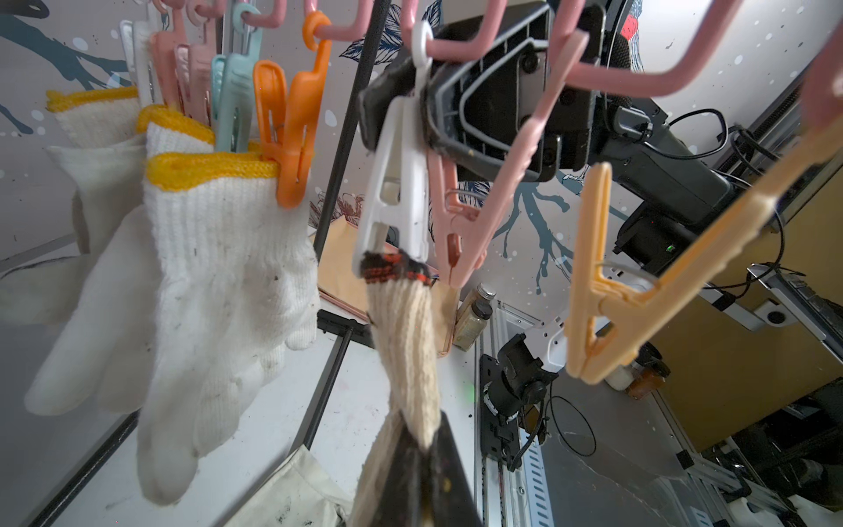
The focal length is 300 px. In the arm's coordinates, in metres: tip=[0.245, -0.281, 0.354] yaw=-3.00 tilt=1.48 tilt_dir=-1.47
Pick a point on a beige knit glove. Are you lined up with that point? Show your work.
Beige knit glove: pixel (405, 329)
Going straight down, the gripper lands: below the image
Offset right in the image ≈ -0.017 m
Offset up in the image ≈ 0.004 m
Image right, in the arm's axes = (cos(yaw), sin(yaw)) = (cos(-3.00), sin(-3.00)) = (-0.990, -0.141)
Image up, in the arm's axes = (-sin(yaw), cos(yaw)) = (0.141, -0.990)
Move = offset right · image right + offset up · image up = -0.017 · (-0.990, -0.141) + 0.004 · (0.141, -0.990) = (0.017, -0.002) m
Goal = tip + move = (0.245, -0.281) + (0.017, -0.002) = (0.262, -0.283) m
Distance to move = √(0.017² + (-0.002)²) = 0.017 m
Lined up (within 0.02 m)? 0.017 < 0.02, so yes
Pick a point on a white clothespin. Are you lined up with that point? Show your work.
White clothespin: pixel (394, 182)
Going straight down, the gripper lands: below the image
Offset right in the image ≈ -0.030 m
Offset up in the image ≈ 0.041 m
Image right, in the arm's axes = (cos(yaw), sin(yaw)) = (cos(-3.00), sin(-3.00)) = (-0.990, -0.141)
Image up, in the arm's axes = (-sin(yaw), cos(yaw)) = (0.141, -0.990)
Move = offset right · image right + offset up · image up = -0.030 · (-0.990, -0.141) + 0.041 · (0.141, -0.990) = (0.035, -0.036) m
Goal = tip + move = (0.245, -0.281) + (0.035, -0.036) = (0.280, -0.317) m
Distance to move = √(0.035² + (-0.036)²) = 0.050 m
Lined up (within 0.02 m)? 0.050 ≥ 0.02, so no
